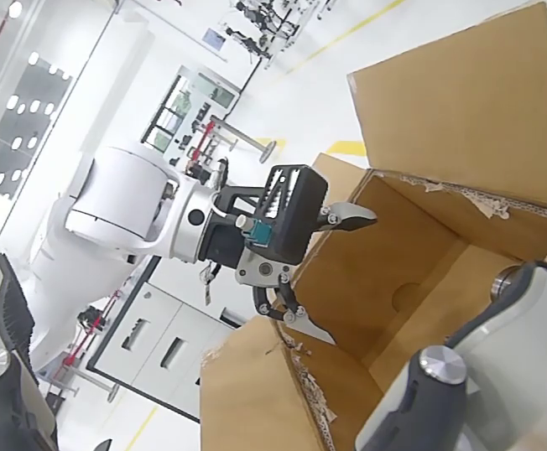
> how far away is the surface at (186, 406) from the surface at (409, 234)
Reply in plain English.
A straight line from the surface at (409, 234) to the surface at (186, 406) would be 79.4 cm long.
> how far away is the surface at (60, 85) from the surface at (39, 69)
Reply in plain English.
A straight line from the surface at (39, 69) to the surface at (60, 85) would be 31.5 cm long.
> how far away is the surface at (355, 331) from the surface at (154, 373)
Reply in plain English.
A straight line from the surface at (154, 373) to the surface at (355, 331) would be 66.4 cm long.
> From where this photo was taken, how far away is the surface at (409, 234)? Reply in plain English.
The picture puts the surface at (409, 234) at a depth of 54.4 cm.
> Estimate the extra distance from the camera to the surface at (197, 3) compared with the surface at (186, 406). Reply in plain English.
Depth-wise, the surface at (197, 3) exceeds the surface at (186, 406) by 343.2 cm.
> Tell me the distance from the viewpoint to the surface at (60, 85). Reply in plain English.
From where the picture was taken, the surface at (60, 85) is about 448.8 cm away.
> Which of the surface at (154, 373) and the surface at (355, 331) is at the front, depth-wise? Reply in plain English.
Comparing the surface at (154, 373) with the surface at (355, 331), the nearer to the camera is the surface at (355, 331).
